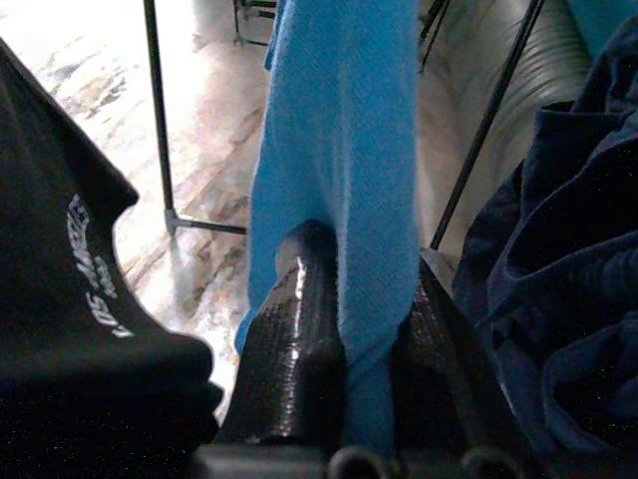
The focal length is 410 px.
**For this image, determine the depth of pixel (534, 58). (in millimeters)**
That's 611 millimeters.

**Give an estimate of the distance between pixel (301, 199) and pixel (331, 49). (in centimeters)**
About 3.8 centimeters.

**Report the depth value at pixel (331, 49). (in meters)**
0.067 meters or so.

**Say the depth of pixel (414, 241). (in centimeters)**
Roughly 5.9 centimeters.

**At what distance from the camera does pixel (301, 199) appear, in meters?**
The depth is 0.097 meters.

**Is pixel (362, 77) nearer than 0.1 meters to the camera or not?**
Yep

